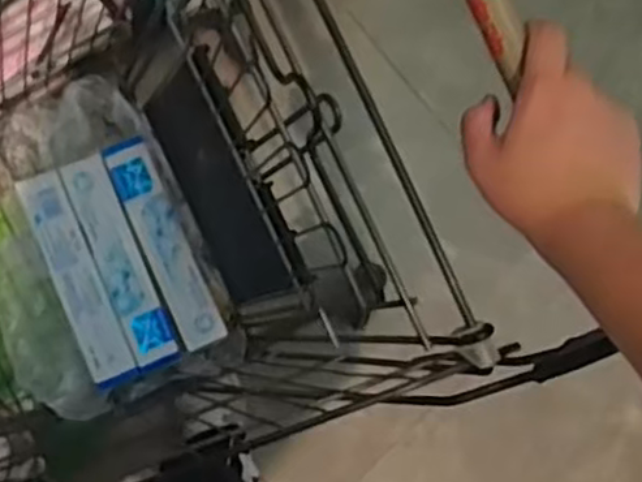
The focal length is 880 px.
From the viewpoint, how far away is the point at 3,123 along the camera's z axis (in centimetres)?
97.6

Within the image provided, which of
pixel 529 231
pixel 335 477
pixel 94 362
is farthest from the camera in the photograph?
pixel 335 477

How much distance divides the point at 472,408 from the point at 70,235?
2.579 ft

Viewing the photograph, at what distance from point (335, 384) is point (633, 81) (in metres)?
1.02

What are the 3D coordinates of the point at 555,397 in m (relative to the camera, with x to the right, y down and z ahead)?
(0.383, 0.257, 1.453)

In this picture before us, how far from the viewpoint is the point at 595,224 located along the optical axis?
490 millimetres

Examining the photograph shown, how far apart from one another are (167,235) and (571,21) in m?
0.93

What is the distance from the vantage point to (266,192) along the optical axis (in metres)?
0.75

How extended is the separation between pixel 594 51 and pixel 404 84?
33.2cm

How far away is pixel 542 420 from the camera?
146.1cm

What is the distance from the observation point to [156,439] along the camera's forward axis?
104.3cm

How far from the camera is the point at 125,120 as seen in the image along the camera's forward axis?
37.63 inches

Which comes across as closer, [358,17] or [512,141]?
[512,141]

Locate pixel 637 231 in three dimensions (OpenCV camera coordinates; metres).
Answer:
(0.167, -0.005, 0.471)

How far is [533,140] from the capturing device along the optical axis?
524mm

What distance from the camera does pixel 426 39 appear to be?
1.48 meters

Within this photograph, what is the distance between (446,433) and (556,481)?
220mm

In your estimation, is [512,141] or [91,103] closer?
[512,141]

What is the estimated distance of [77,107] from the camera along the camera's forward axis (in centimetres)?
93.2

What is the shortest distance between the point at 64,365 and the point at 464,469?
76.1cm

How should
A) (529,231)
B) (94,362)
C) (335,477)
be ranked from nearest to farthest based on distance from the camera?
(529,231) → (94,362) → (335,477)

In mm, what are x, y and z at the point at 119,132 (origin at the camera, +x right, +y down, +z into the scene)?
(-223, -120, 958)

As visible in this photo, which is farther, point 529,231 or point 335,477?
point 335,477
